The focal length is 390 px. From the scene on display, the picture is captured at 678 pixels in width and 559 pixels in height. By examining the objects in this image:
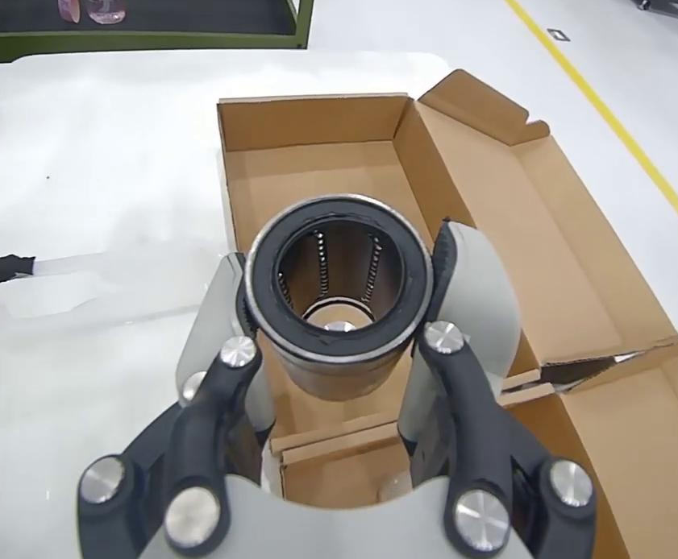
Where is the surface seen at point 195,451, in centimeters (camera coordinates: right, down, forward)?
(-2.6, 3.0, 7.0)

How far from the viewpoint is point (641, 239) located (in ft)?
4.499

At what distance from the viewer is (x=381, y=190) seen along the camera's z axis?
1.424ft

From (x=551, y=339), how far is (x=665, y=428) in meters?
0.156

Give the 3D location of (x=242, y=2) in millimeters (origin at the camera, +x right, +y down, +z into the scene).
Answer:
(-236, -657, 865)

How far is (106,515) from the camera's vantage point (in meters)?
0.067

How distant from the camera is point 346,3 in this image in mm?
1735

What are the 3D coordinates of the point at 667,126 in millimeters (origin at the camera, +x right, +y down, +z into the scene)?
(1723, -797, 1831)

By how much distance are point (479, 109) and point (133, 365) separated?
46.3cm

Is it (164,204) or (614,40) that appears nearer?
(164,204)

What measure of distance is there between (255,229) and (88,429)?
214 mm

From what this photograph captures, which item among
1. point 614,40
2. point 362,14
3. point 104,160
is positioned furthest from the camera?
point 614,40

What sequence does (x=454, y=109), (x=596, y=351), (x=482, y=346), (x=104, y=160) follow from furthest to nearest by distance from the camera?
1. (x=454, y=109)
2. (x=104, y=160)
3. (x=596, y=351)
4. (x=482, y=346)

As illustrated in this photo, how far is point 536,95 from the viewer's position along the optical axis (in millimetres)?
1681

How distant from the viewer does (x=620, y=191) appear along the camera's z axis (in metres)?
1.477

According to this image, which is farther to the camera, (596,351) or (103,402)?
(596,351)

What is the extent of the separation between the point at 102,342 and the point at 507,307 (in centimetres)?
33.1

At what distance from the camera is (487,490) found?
6.2 cm

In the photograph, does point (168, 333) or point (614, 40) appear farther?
point (614, 40)

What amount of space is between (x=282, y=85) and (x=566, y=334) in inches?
17.46

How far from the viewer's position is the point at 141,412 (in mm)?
307

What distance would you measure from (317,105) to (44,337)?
32.7 cm

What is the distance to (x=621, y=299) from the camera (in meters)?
0.437
